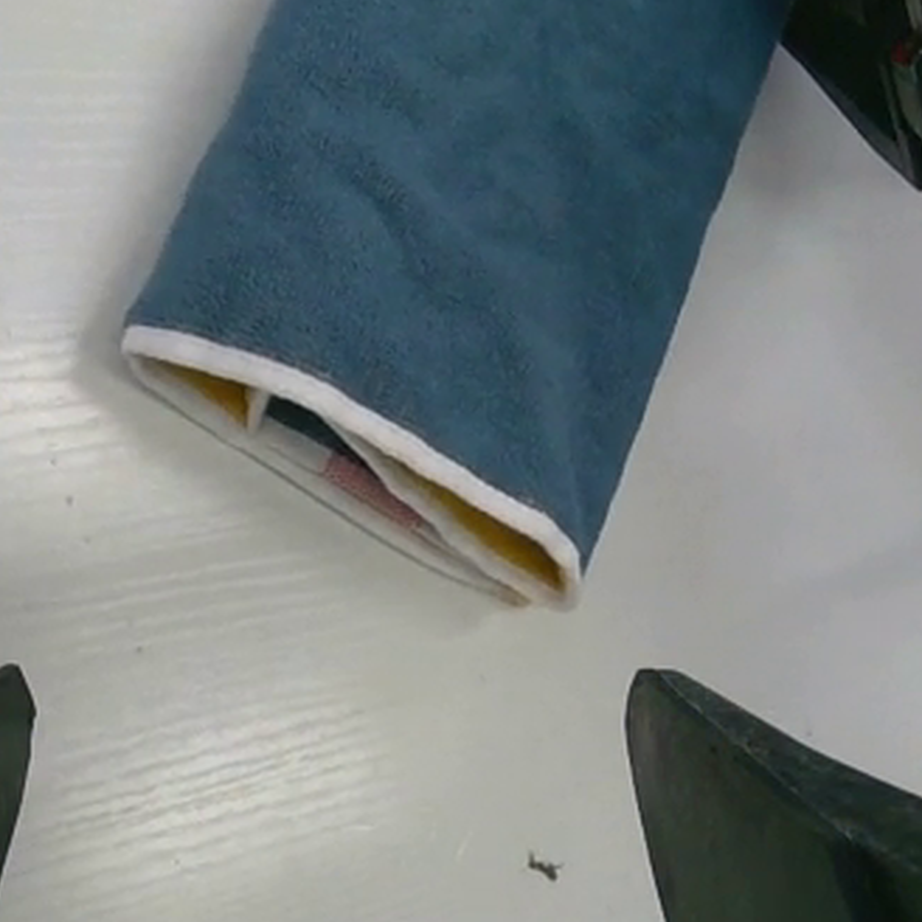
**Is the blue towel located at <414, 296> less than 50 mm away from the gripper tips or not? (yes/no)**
No.

